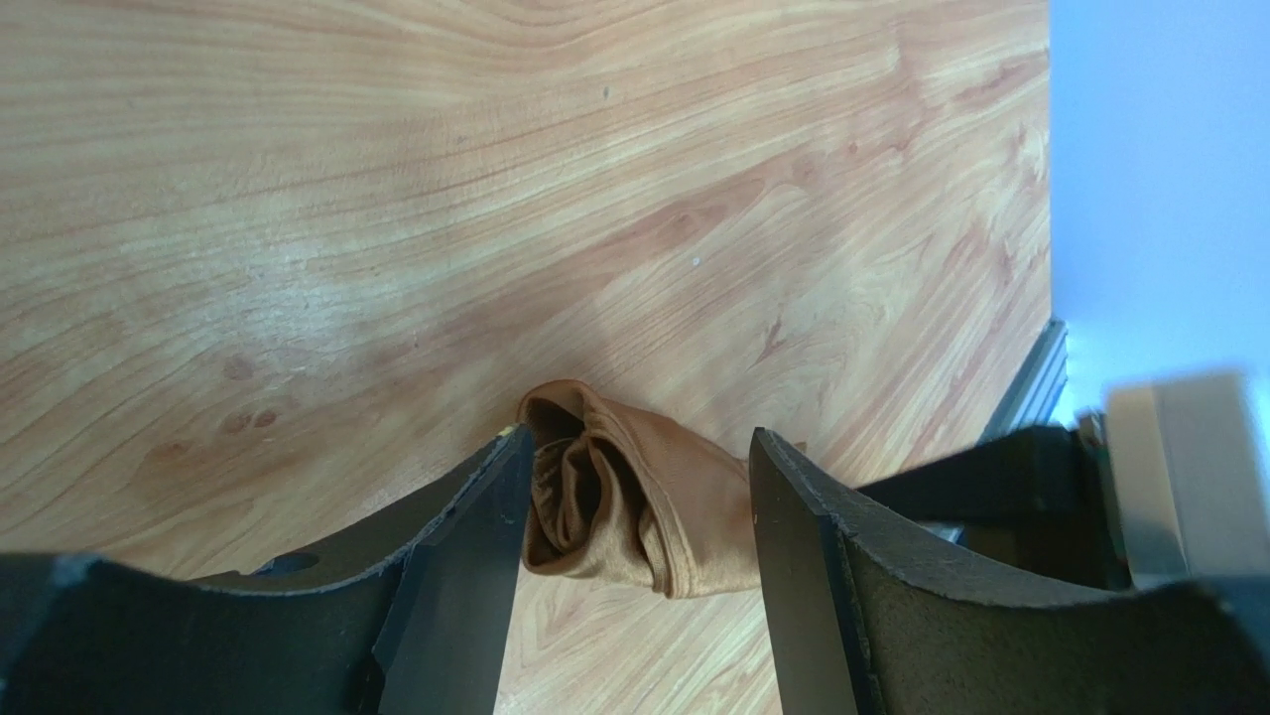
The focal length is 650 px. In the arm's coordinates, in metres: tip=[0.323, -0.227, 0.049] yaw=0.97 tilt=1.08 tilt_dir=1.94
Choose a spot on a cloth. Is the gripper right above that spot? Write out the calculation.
Cloth: at (641, 519)
Where the gripper would land: (529, 424)
Error right in the image ≈ 0.020 m
Error up in the image ≈ -0.025 m
Image right, in the arm's axes = (cos(yaw), sin(yaw)) = (cos(0.97), sin(0.97)) = (0.565, 0.825)
Image up, in the arm's axes = (-sin(yaw), cos(yaw)) = (-0.825, 0.565)
Move = error right * image right + error up * image up = 0.020 * (0.565, 0.825) + (-0.025) * (-0.825, 0.565) = (0.032, 0.002) m
New position = tip + move = (0.323, -0.227) + (0.032, 0.002) = (0.355, -0.225) m
Distance to move = sqrt(0.032^2 + 0.002^2) = 0.032 m
Lined up (within 0.02 m)? 0.032 >= 0.02, so no
